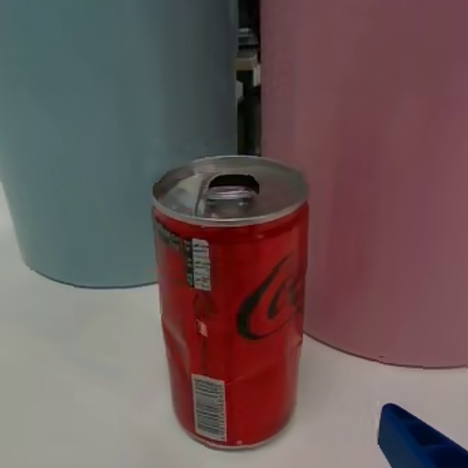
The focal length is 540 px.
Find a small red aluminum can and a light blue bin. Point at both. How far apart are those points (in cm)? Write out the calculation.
Small red aluminum can: pixel (231, 300), depth ≈ 17.0 cm
Light blue bin: pixel (88, 40), depth ≈ 23.9 cm
Offset across the image ≈ 12.7 cm
Depth offset = 23.9 - 17.0 = 6.9 cm
Straight-line distance = √(offset across the image² + depth offset²) = √(12.7² + 6.9²) = 14.5 cm
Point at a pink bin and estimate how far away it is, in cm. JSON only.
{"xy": [395, 81], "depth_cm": 18.2}
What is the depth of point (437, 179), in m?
0.194
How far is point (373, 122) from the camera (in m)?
0.194
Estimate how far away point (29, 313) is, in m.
0.301
